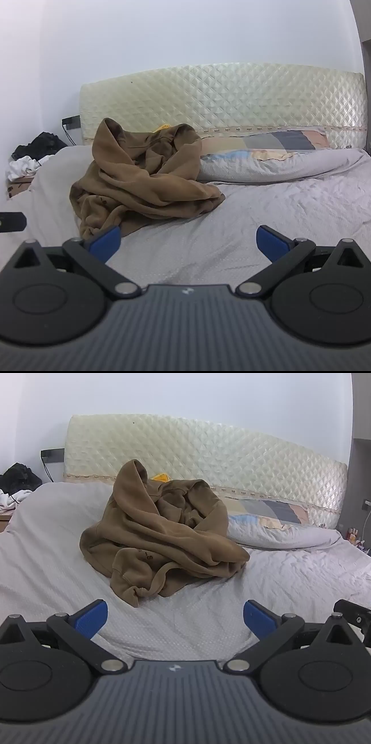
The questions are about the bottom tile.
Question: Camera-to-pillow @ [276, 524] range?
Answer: Approx. 82.5 cm.

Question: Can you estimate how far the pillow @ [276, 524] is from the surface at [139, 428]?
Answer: Approx. 81.0 cm.

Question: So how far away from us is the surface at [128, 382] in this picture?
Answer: Approx. 87.8 cm.

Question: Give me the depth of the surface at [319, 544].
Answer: Approx. 87.5 cm.

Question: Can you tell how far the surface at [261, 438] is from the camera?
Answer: Approx. 101.9 cm.

